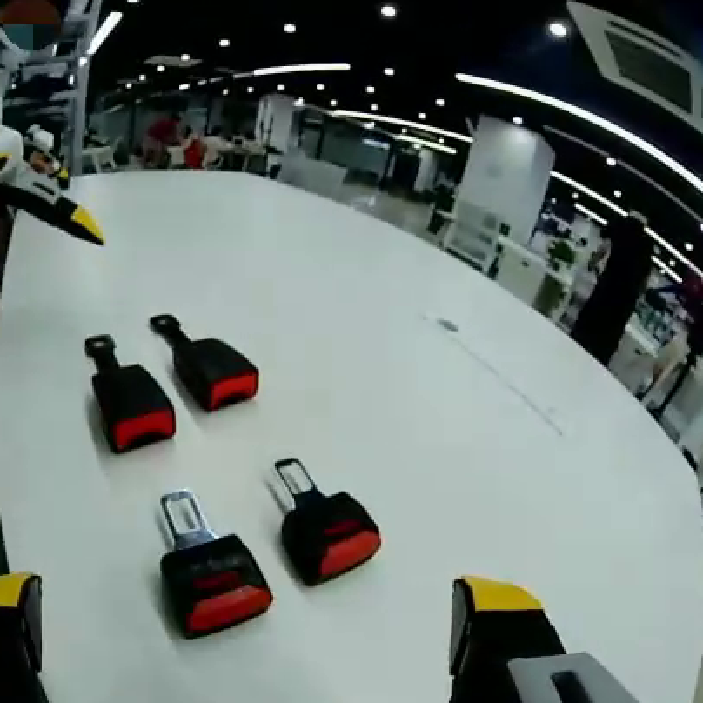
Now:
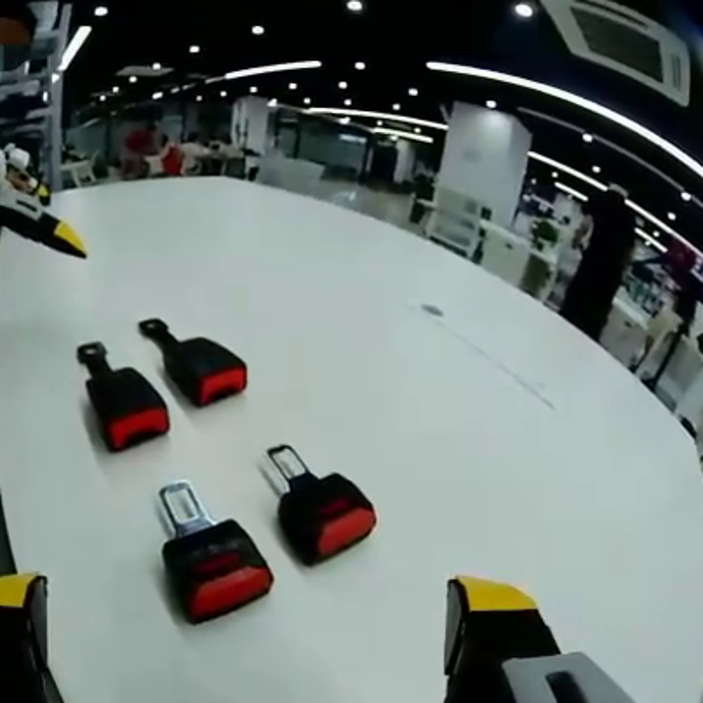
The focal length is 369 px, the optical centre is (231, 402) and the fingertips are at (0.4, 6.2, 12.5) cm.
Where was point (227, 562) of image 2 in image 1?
[226, 580]
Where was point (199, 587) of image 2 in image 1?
[196, 603]
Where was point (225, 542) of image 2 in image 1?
[226, 558]
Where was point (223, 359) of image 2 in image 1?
[235, 362]
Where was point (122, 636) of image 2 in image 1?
[116, 647]
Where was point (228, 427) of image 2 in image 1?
[236, 434]
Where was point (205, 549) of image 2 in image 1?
[205, 565]
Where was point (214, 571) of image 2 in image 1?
[213, 588]
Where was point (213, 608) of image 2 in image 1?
[210, 625]
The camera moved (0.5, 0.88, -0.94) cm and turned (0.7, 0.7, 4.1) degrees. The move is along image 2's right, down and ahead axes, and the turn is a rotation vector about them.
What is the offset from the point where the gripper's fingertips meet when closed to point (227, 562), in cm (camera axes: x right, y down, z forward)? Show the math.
Same point in image 1: (226, 580)
Lens distortion: too large to triangulate
Depth by eye ~ 18.6 cm
Right of the camera ~ -0.2 cm
Down from the camera ~ 8.7 cm
Offset = (right, down, depth) - fingertips = (-0.2, 8.7, 18.6) - (0.4, 6.2, 12.5) = (-0.6, 2.5, 6.1) cm
Would the fingertips close on that exact spot? no
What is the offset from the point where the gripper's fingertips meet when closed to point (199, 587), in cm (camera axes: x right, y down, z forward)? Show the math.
Same point in image 1: (196, 603)
Lens distortion: too large to triangulate
Depth by eye ~ 17.6 cm
Right of the camera ~ -1.7 cm
Down from the camera ~ 9.7 cm
Offset = (right, down, depth) - fingertips = (-1.7, 9.7, 17.6) - (0.4, 6.2, 12.5) = (-2.1, 3.5, 5.1) cm
Would the fingertips close on that exact spot? no
